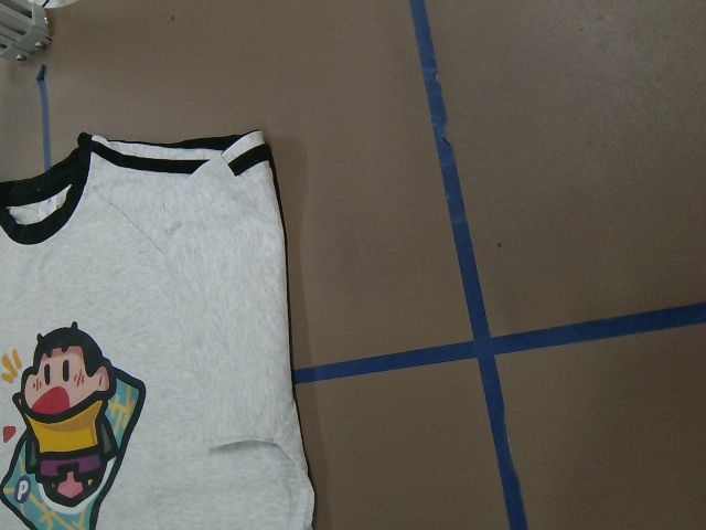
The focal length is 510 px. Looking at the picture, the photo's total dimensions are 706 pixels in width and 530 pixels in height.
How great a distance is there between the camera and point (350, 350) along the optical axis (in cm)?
34.1

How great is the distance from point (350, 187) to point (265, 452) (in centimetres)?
19.5

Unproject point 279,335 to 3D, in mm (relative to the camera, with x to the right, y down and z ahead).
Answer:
(-52, 50, 355)

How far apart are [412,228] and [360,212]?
0.040m

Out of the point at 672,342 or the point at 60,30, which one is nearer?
the point at 672,342

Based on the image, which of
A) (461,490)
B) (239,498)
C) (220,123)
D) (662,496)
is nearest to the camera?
(662,496)

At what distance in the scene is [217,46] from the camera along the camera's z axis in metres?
0.424

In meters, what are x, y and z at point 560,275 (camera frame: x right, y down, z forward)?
(0.115, 0.007, 0.285)

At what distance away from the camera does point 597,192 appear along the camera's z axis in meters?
0.281

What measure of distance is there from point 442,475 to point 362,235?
0.158 metres

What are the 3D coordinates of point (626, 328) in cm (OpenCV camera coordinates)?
(14.3, 3.4, 26.8)

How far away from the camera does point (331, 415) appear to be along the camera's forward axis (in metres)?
0.343

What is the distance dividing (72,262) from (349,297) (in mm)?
297

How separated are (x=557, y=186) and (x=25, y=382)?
509 millimetres

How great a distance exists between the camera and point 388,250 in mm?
335

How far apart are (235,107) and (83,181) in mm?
180

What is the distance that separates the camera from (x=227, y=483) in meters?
0.374

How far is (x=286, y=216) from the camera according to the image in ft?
1.233

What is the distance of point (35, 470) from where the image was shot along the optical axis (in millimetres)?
478

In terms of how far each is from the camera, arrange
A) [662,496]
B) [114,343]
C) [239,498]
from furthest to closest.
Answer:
[114,343] → [239,498] → [662,496]

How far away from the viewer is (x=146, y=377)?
0.423 m
